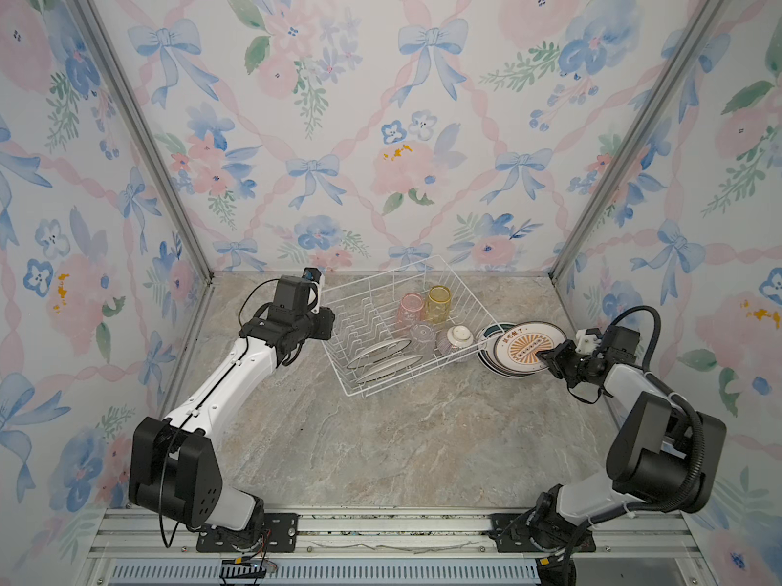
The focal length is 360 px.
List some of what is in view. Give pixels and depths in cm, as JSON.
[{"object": "clear glass cup", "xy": [419, 341], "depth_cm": 93.2}, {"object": "pink glass cup", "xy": [410, 317], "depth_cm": 103.2}]
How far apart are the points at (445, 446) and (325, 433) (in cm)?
28.8
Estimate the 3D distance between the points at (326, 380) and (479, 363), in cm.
42.2
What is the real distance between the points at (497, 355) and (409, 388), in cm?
25.0
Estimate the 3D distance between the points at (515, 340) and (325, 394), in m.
0.536
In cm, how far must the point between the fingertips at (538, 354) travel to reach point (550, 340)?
5.0
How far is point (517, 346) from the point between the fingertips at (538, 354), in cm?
6.0
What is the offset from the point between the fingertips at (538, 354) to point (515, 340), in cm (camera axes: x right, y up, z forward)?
-3.0, 3.2, 6.6
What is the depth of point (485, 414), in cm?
92.4
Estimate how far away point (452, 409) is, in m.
0.932
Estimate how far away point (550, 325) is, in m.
0.964
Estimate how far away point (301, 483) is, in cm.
82.3
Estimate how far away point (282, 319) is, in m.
0.644
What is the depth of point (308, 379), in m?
0.985
